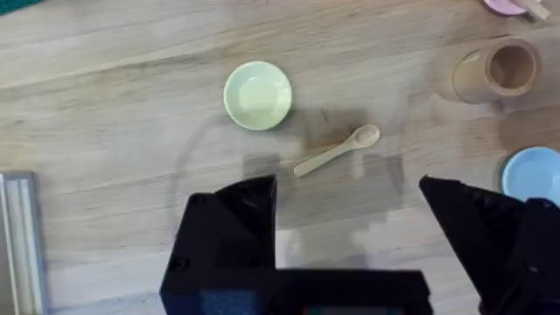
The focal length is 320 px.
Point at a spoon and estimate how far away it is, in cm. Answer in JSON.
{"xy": [337, 150], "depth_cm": 37.9}
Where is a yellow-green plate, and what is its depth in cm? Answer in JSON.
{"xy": [258, 96], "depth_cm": 38.0}
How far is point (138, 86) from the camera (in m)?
0.39
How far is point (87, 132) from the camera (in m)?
0.39
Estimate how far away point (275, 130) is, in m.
0.39
